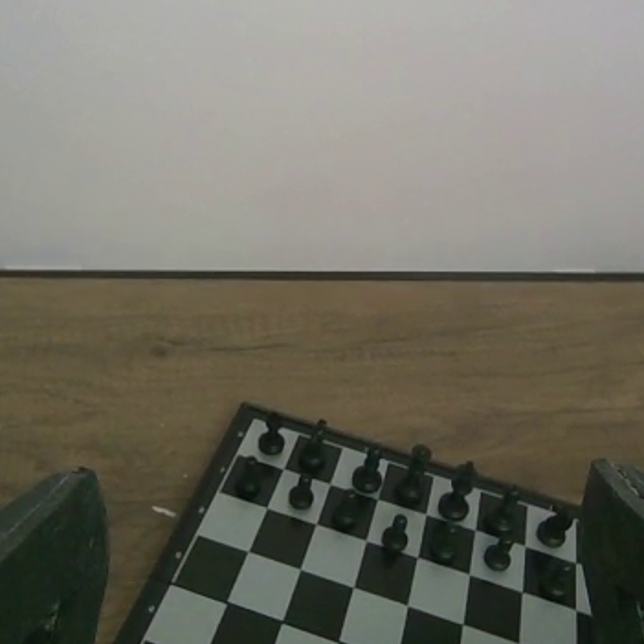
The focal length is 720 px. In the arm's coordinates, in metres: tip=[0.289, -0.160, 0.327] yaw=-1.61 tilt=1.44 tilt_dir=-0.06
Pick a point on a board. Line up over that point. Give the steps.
Board: pixel (270, 595)
Spot straight below the gripper: below the picture
Gap right in the picture: about 0.007 m
Gap up in the picture: about 0.166 m
Picture right, in the arm's axes = (cos(yaw), sin(yaw)) = (cos(-1.61), sin(-1.61)) = (-0.039, -0.999)
Picture up, in the arm's axes = (-sin(yaw), cos(yaw)) = (0.999, -0.039)
Move = gap right * picture right + gap up * picture up = 0.007 * (-0.039, -0.999) + 0.166 * (0.999, -0.039) = (0.166, -0.013) m
Goal = tip + move = (0.289, -0.160) + (0.166, -0.013) = (0.455, -0.173) m
Length of the move = sqrt(0.166^2 + (-0.013)^2) = 0.167 m
Lined up already (within 0.02 m)? 0.167 >= 0.02, so no
